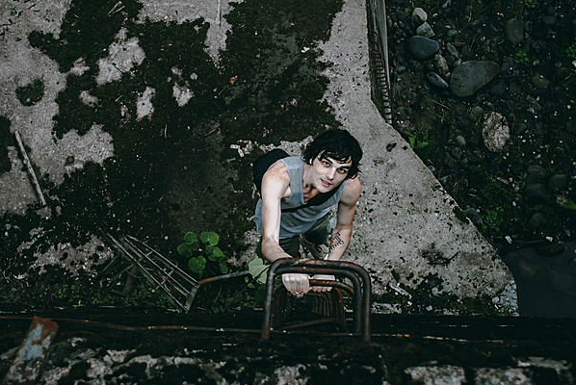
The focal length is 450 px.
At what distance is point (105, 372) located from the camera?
4.21ft

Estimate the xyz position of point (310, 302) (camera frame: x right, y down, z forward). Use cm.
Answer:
(13, 71, 295)

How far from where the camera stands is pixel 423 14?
3.64 m

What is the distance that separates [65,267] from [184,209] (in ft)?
2.86

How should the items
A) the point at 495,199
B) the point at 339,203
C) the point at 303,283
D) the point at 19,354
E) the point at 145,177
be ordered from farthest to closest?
the point at 495,199, the point at 145,177, the point at 339,203, the point at 303,283, the point at 19,354

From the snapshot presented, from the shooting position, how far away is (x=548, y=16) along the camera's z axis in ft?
12.2

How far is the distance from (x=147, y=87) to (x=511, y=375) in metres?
2.59

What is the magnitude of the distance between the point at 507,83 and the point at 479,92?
24cm

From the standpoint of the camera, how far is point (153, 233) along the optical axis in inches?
115

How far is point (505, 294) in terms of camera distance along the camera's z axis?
9.98 feet

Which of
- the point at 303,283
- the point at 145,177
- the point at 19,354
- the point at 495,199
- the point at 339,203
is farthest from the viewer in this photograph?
the point at 495,199

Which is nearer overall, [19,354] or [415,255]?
[19,354]

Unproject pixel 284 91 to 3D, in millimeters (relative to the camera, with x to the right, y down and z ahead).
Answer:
(-33, -678, 3010)

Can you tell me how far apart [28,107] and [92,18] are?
30.1 inches

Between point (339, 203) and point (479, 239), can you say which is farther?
point (479, 239)

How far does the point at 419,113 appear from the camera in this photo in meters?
3.61

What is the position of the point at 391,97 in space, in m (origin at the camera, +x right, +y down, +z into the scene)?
(0.79, -0.74, 3.56)

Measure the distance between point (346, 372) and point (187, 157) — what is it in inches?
77.9

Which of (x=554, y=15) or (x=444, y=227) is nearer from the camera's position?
(x=444, y=227)

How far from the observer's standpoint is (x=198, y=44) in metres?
3.03

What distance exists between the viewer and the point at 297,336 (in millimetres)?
1461

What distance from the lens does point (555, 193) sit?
3.54m

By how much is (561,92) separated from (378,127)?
166 centimetres
